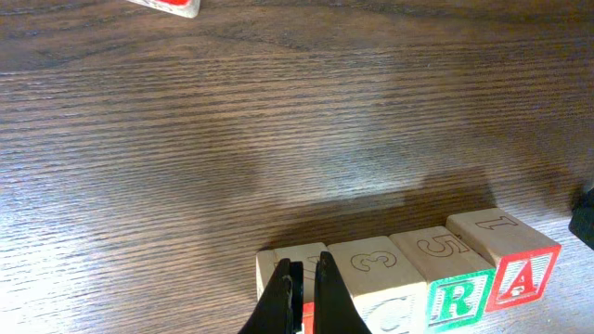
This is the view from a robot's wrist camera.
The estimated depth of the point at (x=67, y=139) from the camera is 3.6 in.
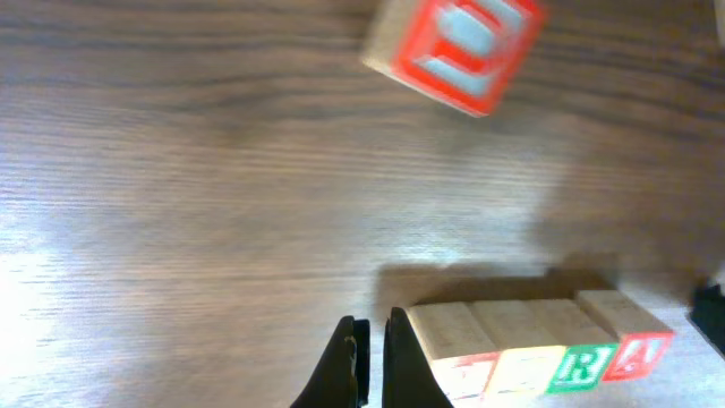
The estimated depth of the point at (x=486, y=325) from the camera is 6.2 in.
